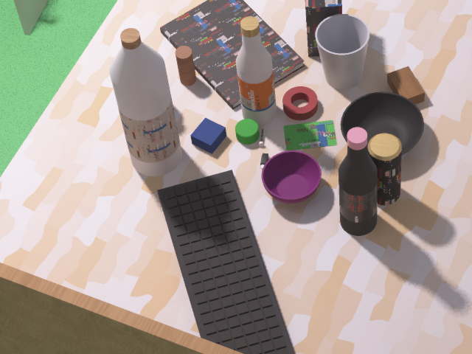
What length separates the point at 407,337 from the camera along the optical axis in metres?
2.069

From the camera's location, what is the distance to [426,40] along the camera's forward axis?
2.406m

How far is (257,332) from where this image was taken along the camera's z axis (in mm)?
2079

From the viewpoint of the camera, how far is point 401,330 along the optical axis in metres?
2.077

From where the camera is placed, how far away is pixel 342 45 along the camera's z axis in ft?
7.748

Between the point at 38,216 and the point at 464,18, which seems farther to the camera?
the point at 464,18

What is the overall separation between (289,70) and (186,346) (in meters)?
0.748

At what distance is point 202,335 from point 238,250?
16.3 cm

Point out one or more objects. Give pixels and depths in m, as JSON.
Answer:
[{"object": "card", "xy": [310, 135], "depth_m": 2.306}, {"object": "bottle", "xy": [358, 186], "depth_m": 2.068}]

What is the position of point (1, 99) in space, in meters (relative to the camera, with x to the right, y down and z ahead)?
(-0.554, -0.184, 3.200)

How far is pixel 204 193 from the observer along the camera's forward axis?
223.4 centimetres

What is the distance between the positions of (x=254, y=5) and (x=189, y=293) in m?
0.624

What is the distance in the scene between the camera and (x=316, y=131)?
90.92 inches

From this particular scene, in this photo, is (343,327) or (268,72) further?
(268,72)

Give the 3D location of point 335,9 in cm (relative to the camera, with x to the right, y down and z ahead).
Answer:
(17.0, -28.6, 230.5)

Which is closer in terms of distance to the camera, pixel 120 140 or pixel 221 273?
pixel 221 273

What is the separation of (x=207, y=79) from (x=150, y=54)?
305 millimetres

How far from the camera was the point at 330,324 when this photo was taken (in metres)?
2.093
